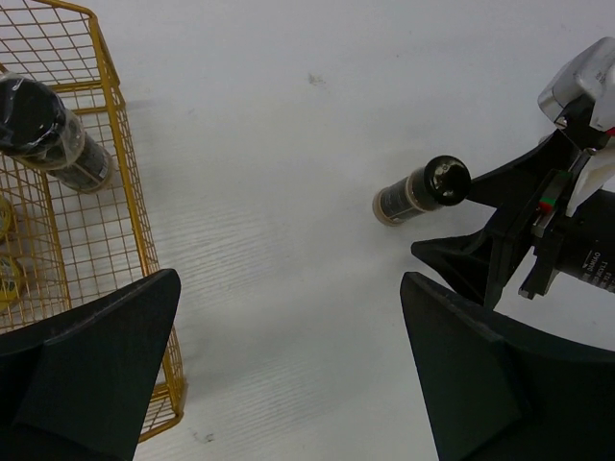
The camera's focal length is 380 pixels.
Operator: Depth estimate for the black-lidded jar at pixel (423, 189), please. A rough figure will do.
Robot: About 29 centimeters
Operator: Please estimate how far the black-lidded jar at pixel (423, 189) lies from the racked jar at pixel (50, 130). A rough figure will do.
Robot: About 25 centimeters
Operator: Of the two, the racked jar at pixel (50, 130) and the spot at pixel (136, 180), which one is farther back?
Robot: The spot at pixel (136, 180)
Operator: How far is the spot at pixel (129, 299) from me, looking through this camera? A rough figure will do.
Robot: About 11 centimeters
